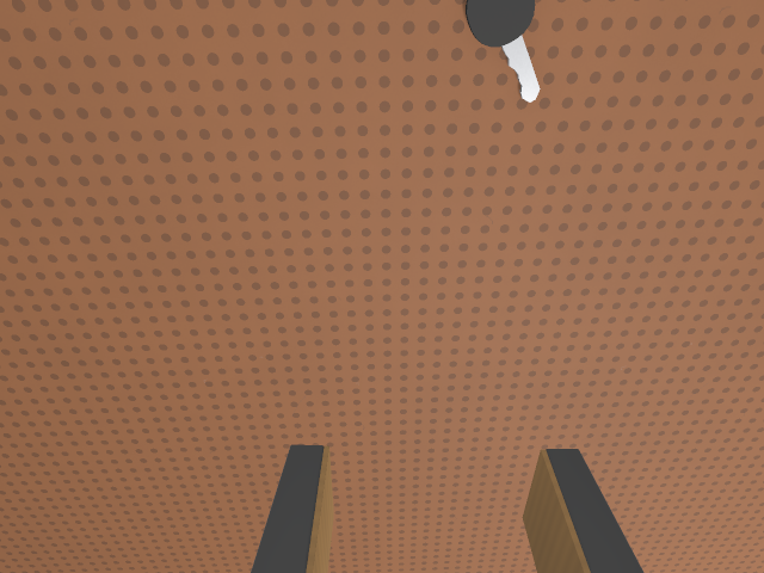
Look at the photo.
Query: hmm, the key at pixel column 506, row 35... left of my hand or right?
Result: Right
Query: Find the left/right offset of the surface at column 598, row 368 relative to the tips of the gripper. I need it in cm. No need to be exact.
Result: 12 cm to the right
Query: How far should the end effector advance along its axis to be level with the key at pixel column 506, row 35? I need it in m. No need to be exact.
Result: Approximately 0.14 m
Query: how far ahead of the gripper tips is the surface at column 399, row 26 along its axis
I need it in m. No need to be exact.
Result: Approximately 0.15 m
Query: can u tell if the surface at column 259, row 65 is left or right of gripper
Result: Left
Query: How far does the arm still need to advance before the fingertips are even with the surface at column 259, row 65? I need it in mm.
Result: Approximately 144 mm
